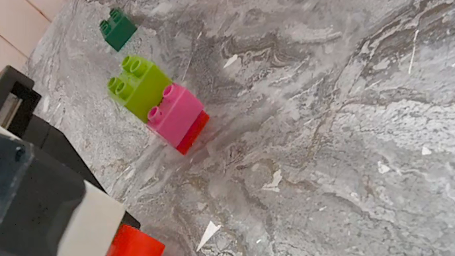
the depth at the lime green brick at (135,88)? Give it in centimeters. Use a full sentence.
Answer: The camera sees the lime green brick at (135,88) at a depth of 28.9 cm.
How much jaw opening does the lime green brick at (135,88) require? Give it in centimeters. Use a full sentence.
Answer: To grasp the lime green brick at (135,88), the gripper must open about 3.4 cm.
